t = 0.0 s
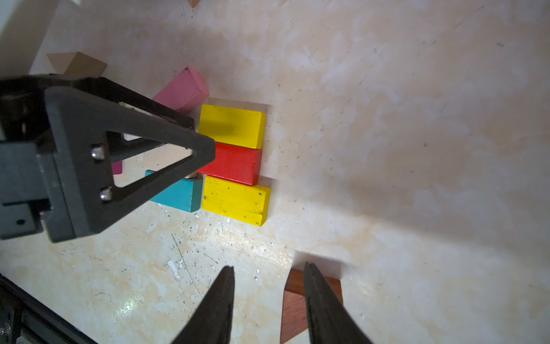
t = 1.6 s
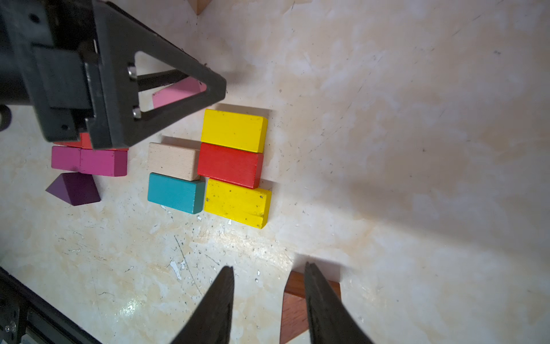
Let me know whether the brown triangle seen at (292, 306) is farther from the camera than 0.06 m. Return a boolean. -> true
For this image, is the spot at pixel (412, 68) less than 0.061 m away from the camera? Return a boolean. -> false
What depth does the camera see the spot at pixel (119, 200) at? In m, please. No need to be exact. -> 0.24 m
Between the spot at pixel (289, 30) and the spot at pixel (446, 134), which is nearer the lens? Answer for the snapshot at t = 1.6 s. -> the spot at pixel (446, 134)
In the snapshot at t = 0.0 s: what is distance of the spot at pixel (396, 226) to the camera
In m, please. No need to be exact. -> 0.15 m
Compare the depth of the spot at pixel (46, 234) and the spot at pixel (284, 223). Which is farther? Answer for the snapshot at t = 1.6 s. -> the spot at pixel (46, 234)
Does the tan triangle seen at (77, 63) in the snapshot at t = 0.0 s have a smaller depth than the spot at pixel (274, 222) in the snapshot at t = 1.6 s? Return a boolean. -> false
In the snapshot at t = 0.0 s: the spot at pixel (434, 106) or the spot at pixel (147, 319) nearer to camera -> the spot at pixel (434, 106)
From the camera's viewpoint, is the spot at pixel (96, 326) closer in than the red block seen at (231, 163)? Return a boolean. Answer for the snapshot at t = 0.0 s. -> false
